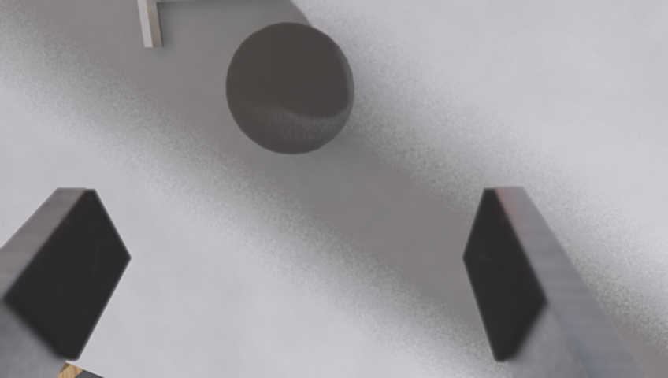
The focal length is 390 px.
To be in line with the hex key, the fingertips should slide 0.064 metres to the left.
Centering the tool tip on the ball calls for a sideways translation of 0.004 metres to the left.
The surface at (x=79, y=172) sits 0.166 metres from the gripper's fingertips.
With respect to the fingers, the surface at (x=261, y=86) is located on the left.
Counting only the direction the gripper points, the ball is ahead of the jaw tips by 0.043 metres.
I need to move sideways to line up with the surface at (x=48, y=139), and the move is 0.136 metres to the left.
